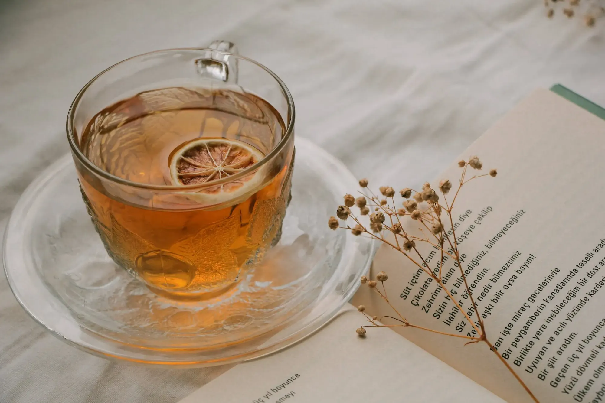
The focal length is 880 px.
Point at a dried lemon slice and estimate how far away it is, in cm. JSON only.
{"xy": [216, 167], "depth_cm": 33.0}
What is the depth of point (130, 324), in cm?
31.9
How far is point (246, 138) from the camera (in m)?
0.348
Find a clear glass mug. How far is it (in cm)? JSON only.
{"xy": [185, 164], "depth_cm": 33.6}
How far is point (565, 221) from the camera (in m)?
0.345
